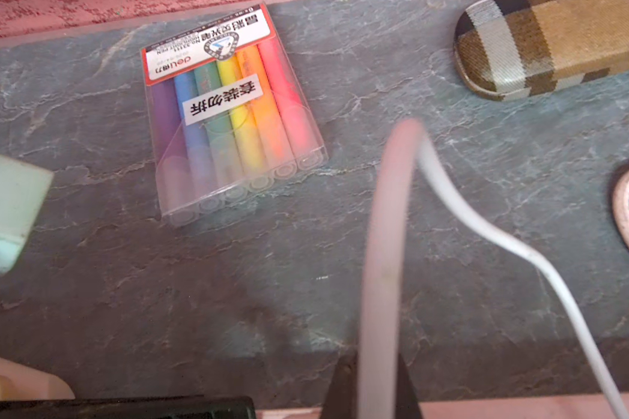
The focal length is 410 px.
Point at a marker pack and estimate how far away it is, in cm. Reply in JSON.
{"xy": [237, 136], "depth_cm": 24.4}
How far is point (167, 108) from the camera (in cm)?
25.9
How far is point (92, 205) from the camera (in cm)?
24.7
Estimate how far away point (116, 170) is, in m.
0.259
